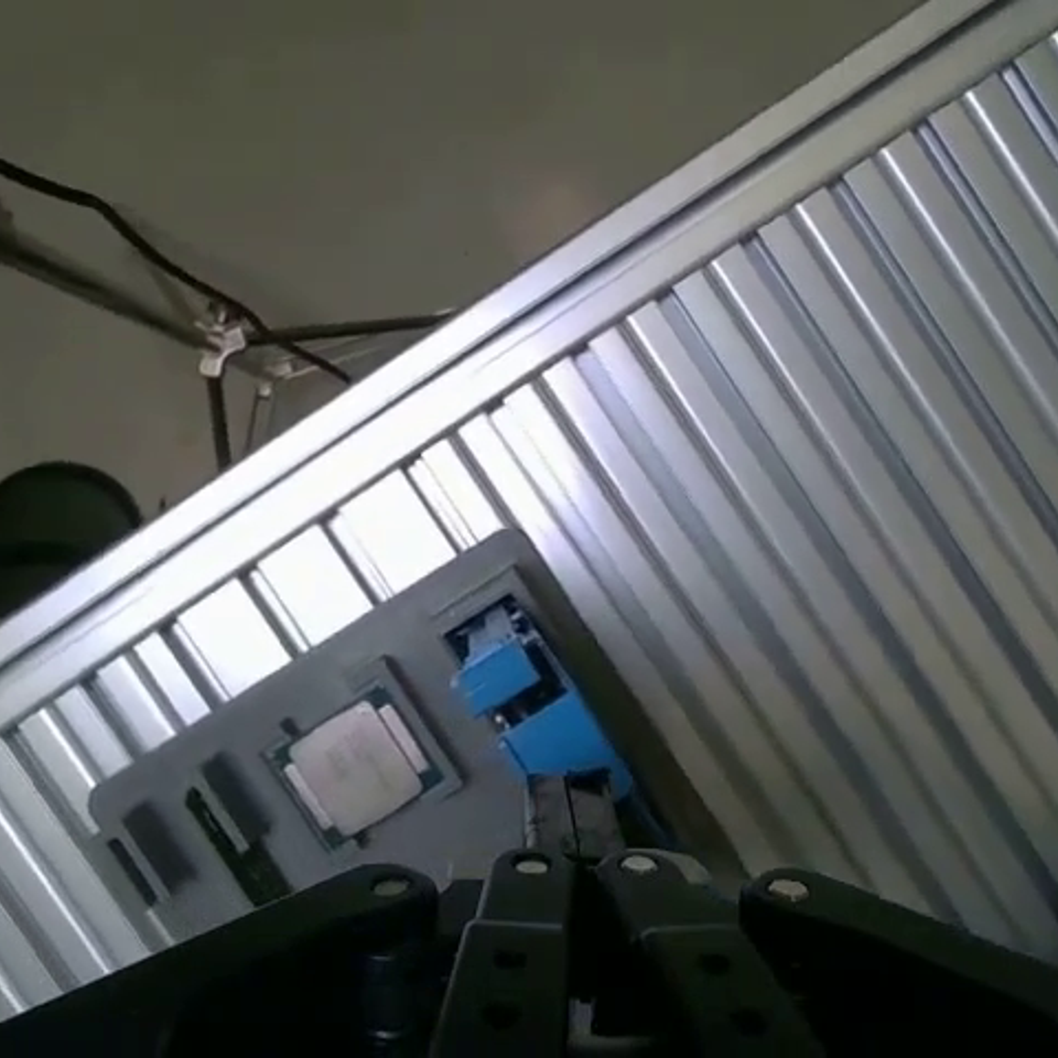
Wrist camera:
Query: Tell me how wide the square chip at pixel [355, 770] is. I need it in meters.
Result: 0.05
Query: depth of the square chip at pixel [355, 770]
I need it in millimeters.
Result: 331
